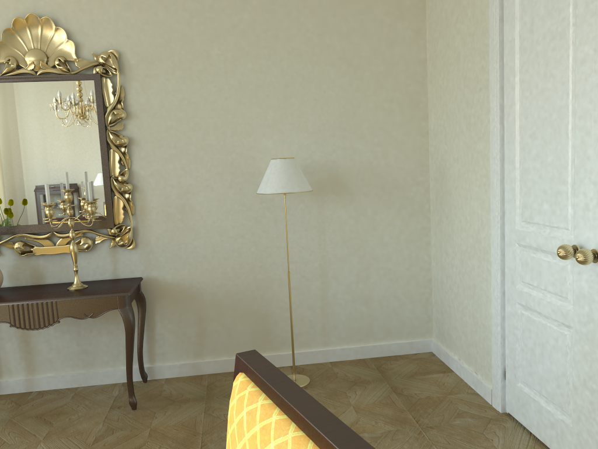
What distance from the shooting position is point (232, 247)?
149 inches

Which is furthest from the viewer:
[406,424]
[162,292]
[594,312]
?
[162,292]

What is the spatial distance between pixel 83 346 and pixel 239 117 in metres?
1.99

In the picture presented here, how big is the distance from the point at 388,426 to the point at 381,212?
5.14 feet

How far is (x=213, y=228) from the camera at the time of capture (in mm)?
3748

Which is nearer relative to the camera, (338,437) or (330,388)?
(338,437)

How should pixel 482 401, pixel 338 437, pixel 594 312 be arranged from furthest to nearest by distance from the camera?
pixel 482 401 > pixel 594 312 > pixel 338 437

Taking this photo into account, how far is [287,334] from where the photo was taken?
12.8ft

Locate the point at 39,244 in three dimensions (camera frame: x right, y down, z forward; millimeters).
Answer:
(-1805, 140, 3601)

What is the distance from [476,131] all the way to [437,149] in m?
0.60

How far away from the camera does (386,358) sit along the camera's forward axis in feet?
13.0

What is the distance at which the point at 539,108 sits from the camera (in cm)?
252

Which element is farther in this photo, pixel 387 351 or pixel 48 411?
pixel 387 351

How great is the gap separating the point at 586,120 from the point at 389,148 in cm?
176

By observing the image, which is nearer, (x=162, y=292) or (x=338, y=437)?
(x=338, y=437)

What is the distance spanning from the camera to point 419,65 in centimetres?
382

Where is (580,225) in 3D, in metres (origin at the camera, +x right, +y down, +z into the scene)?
(1.23, 0.00, 2.27)

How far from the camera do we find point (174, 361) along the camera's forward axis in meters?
3.81

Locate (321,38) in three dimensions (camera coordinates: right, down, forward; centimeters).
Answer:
(16, -133, 371)

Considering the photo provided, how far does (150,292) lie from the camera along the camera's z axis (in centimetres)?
374

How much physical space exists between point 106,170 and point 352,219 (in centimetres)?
178

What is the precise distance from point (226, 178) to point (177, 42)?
3.24 feet

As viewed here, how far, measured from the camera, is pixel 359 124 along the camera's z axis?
381 cm
